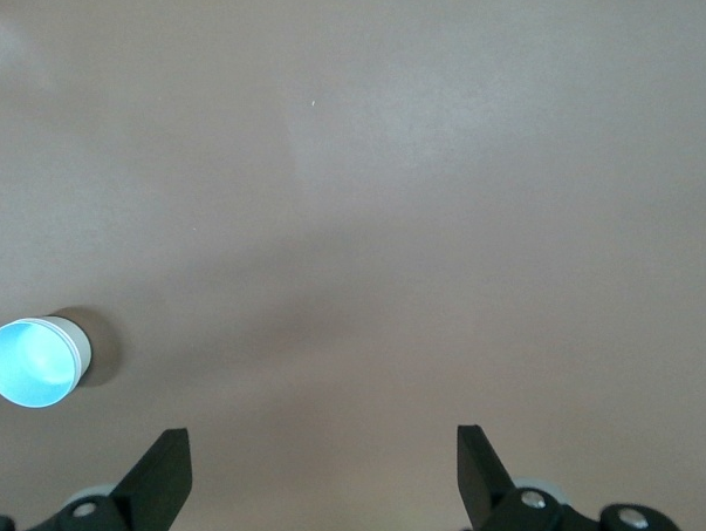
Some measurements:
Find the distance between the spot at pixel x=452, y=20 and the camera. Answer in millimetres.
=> 547 mm
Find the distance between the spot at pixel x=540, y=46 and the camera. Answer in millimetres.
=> 549 mm
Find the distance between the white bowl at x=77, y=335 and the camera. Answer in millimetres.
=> 622 mm
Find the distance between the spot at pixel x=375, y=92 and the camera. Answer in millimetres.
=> 567 mm
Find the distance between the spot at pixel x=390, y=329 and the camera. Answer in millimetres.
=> 632 mm
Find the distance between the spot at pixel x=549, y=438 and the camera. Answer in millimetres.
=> 657 mm
